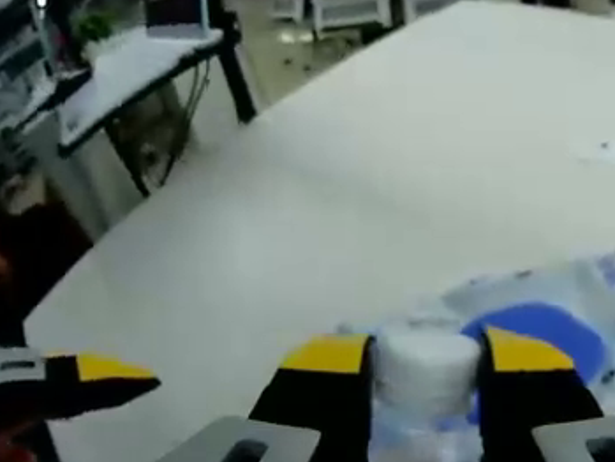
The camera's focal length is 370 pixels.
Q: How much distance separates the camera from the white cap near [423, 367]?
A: 9.1 centimeters
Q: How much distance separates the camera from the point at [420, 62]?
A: 55.9 centimeters
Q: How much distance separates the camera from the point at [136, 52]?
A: 59.3 centimeters
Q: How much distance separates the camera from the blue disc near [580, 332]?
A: 18.9 centimeters
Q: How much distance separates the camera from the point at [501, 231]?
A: 28.4 centimeters
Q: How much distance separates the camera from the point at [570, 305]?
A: 20.4 centimeters
